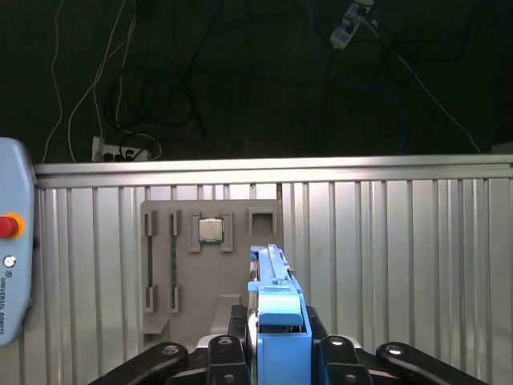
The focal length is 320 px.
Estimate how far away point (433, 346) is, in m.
0.48
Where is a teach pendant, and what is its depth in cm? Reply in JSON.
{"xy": [12, 249], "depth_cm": 44.1}
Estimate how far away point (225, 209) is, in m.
0.47
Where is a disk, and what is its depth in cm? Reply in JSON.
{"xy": [272, 277], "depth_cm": 16.5}
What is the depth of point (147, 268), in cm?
45.7
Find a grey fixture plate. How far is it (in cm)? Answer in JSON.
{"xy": [161, 249], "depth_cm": 46.9}
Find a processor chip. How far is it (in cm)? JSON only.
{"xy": [212, 229], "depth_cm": 45.9}
